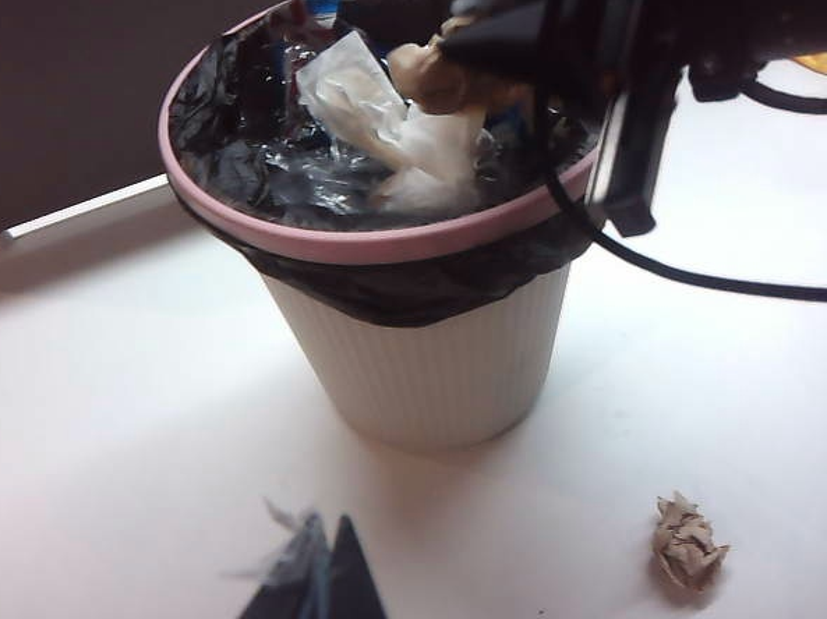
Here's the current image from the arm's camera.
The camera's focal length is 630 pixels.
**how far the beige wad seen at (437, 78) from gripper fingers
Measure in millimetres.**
218 mm

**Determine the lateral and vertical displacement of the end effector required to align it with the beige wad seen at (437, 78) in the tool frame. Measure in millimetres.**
26 mm to the right / 26 mm up

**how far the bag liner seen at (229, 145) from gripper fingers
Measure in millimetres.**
292 mm

